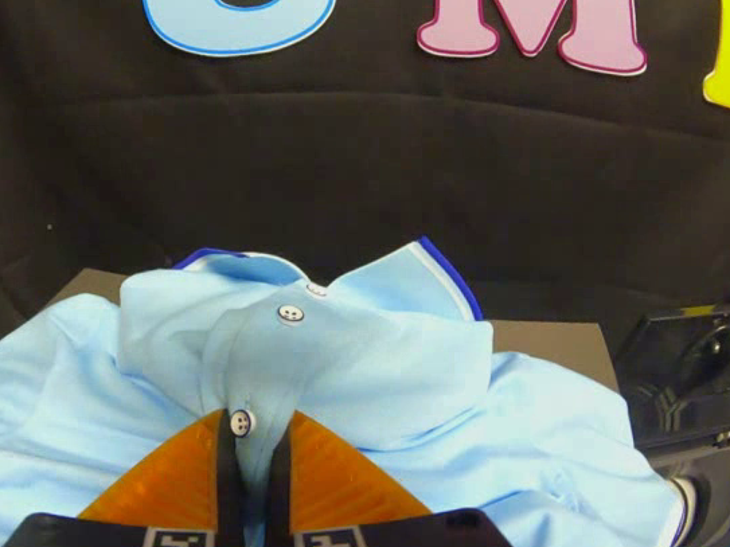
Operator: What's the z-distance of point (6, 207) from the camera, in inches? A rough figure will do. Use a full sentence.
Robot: Measured from the camera, point (6, 207) is 25 in away.
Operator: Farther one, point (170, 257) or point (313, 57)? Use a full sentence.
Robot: Of the pair point (170, 257) and point (313, 57), the one farther out is point (170, 257).
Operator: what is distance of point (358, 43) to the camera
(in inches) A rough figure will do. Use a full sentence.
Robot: From the viewpoint of this photo, point (358, 43) is 21 in away.
